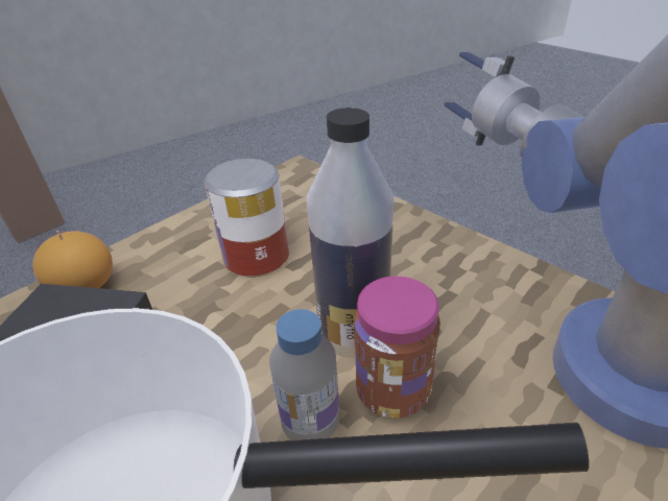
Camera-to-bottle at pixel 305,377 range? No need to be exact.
The bottle at pixel 305,377 sits 33 centimeters from the camera.
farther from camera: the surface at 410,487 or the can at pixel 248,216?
Of the two, the surface at 410,487 and the can at pixel 248,216, the farther is the can at pixel 248,216.
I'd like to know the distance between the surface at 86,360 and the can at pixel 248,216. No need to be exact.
The distance separating the surface at 86,360 and the can at pixel 248,216 is roughly 19 centimeters.
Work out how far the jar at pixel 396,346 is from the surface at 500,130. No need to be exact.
The estimated distance from the surface at 500,130 to the jar at pixel 396,346 is 40 centimeters.
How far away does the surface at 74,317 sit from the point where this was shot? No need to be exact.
Along the camera's viewing axis, the surface at 74,317 is 34 centimeters out.
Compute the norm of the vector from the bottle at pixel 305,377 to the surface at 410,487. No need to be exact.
The segment joining the bottle at pixel 305,377 and the surface at 410,487 has a length of 12 centimeters.
